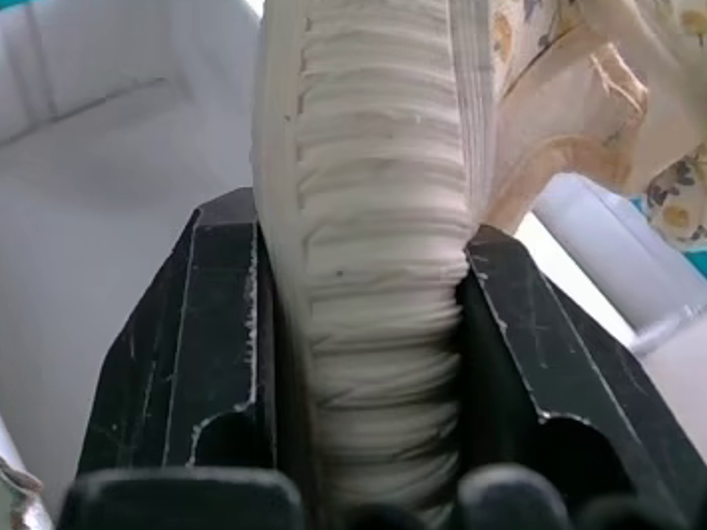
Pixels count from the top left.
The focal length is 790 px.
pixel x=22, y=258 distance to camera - 0.284 metres
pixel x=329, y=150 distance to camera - 0.070 metres
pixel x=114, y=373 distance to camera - 0.061 metres
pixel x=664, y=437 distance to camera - 0.065 metres
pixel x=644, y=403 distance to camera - 0.065 metres
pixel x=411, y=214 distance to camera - 0.070 metres
